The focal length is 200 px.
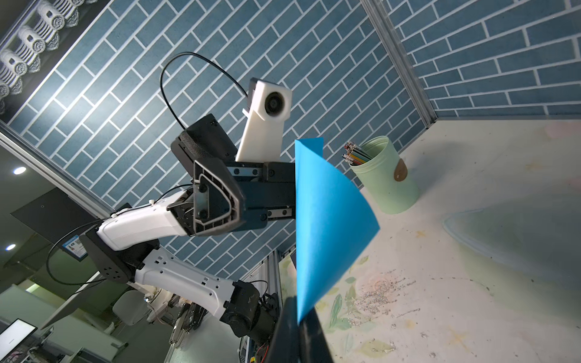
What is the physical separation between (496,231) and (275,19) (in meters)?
0.69

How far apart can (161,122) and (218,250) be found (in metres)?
0.45

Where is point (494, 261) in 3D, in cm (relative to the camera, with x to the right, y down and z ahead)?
(30.8, 10.5, 31.2)

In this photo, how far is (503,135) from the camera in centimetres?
45.8

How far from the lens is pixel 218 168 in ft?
0.55

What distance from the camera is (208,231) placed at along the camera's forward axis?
0.17m

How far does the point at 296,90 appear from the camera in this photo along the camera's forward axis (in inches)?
25.49

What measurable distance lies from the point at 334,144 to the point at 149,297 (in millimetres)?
1251

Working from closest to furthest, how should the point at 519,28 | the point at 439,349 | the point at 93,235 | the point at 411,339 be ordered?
the point at 439,349, the point at 411,339, the point at 93,235, the point at 519,28

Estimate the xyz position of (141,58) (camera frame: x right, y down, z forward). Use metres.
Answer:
(-0.413, -0.328, 0.553)

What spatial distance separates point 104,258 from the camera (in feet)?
1.20

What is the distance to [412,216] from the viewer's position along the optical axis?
475 mm

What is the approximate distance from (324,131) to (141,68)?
55.8cm

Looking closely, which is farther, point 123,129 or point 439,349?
point 123,129

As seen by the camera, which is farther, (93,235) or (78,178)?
(78,178)

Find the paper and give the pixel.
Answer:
(327, 220)

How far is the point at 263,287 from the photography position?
2.145ft

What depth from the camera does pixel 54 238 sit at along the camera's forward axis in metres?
0.68
